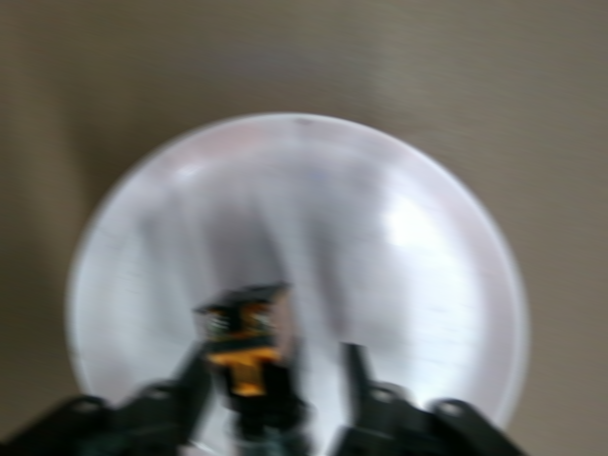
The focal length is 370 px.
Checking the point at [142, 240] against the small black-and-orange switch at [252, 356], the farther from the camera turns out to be the point at [142, 240].
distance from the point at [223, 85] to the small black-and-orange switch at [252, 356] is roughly 106 millimeters
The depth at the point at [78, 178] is 159 millimeters.
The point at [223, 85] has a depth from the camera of 148 millimeters.
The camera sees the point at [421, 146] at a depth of 148 millimeters.
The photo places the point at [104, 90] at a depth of 151 millimeters.
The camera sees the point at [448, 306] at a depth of 157 millimeters.
